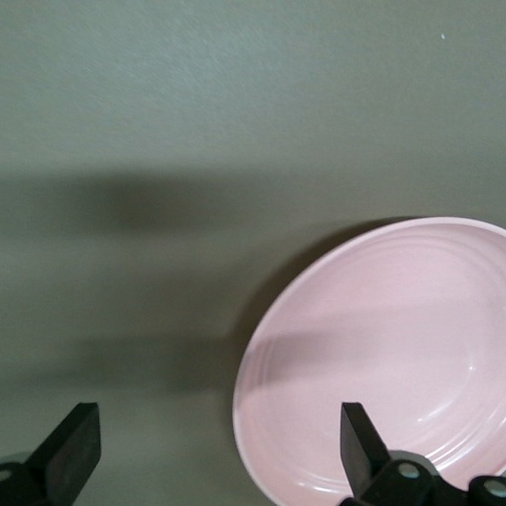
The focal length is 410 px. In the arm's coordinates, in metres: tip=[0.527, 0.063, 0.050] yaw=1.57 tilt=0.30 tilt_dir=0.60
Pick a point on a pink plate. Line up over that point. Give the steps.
Pink plate: at (431, 322)
Where the gripper would land: (208, 340)
Offset right in the picture ≈ 0.130 m
Offset up in the picture ≈ -0.003 m
Picture right, in the arm's axes = (cos(yaw), sin(yaw)) = (cos(1.57), sin(1.57)) = (0.001, 1.000)
Picture up, in the arm's axes = (-sin(yaw), cos(yaw)) = (-1.000, 0.001)
Move = offset right × picture right + offset up × picture up = 0.130 × (0.001, 1.000) + (-0.003) × (-1.000, 0.001) = (0.003, 0.130) m
New position = tip + move = (0.527, 0.063) + (0.003, 0.130) = (0.530, 0.193) m
Length of the move = √(0.003² + 0.130²) = 0.130 m
Already lined up (within 0.02 m)? 0.130 ≥ 0.02, so no
